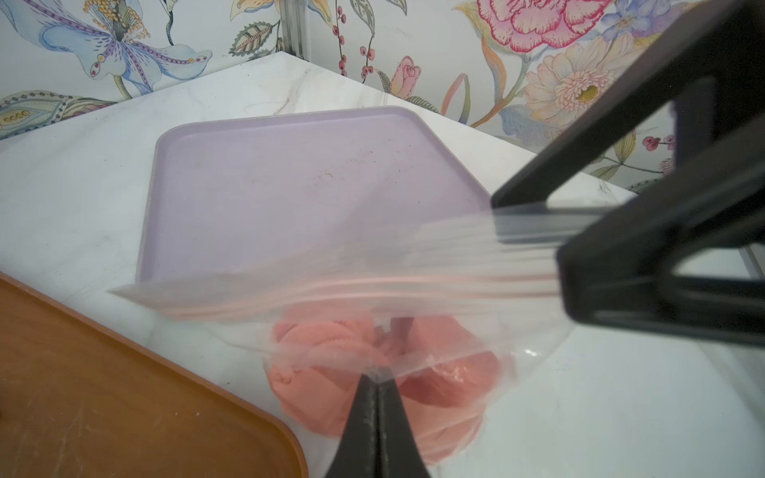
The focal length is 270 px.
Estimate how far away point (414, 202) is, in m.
0.275
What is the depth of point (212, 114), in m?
0.338
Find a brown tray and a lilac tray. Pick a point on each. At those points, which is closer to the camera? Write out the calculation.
Brown tray: at (104, 410), depth ≈ 14.2 cm
Lilac tray: at (261, 186), depth ≈ 26.2 cm
Compare the depths: 14.2 < 26.2
Closer: brown tray
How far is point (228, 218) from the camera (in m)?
0.232
